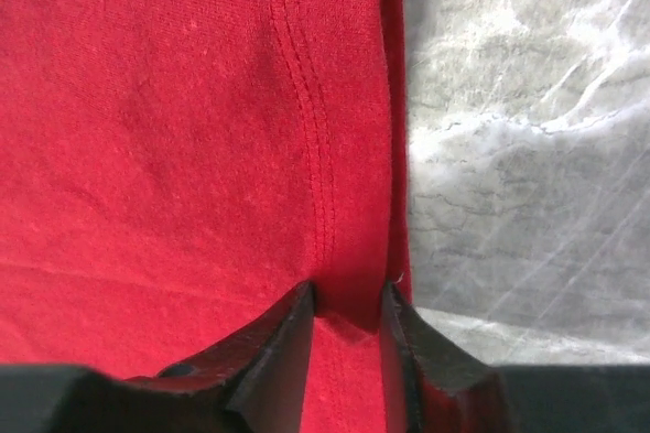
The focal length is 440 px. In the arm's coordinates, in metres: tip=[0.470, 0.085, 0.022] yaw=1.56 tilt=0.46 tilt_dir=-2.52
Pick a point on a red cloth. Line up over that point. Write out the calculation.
Red cloth: at (202, 129)
Where the gripper would land: (345, 291)
Gap right in the image ≈ -0.046 m
Gap up in the image ≈ 0.054 m
Image right, in the arm's axes = (cos(yaw), sin(yaw)) = (cos(1.56), sin(1.56)) = (0.011, 1.000)
Image up, in the arm's axes = (-sin(yaw), cos(yaw)) = (-1.000, 0.011)
Move = gap right × image right + gap up × image up = -0.046 × (0.011, 1.000) + 0.054 × (-1.000, 0.011) = (-0.055, -0.045) m
Goal = tip + move = (0.470, 0.085) + (-0.055, -0.045) = (0.415, 0.040) m
Distance to move = √((-0.055)² + (-0.045)²) = 0.071 m
Lined up to begin with (within 0.02 m)? 0.071 ≥ 0.02, so no
